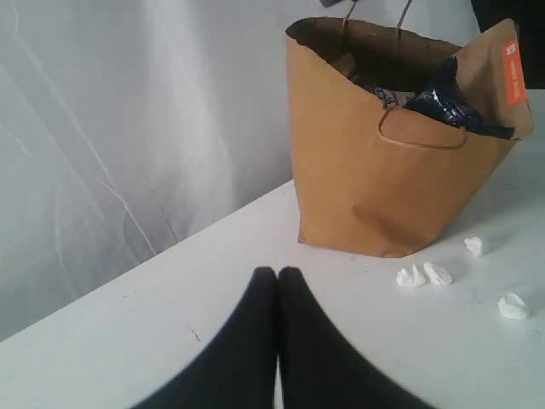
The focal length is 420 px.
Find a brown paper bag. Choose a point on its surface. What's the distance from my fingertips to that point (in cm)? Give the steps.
Where the fingertips would meet: pixel (277, 297), depth ≈ 12.0 cm
Brown paper bag: pixel (383, 176), depth ≈ 44.4 cm
Forward = object depth - fingertip depth = 44.4 - 12.0 = 32.4 cm
Right of the fingertips ≈ 11.7 cm
Down from the fingertips ≈ -4.1 cm
Distance = √(forward² + right² + down²) = √(32.4² + 11.7² + (-4.1)²) = 34.7 cm
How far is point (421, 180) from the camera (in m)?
0.430
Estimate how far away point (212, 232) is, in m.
0.767
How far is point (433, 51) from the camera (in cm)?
49.0
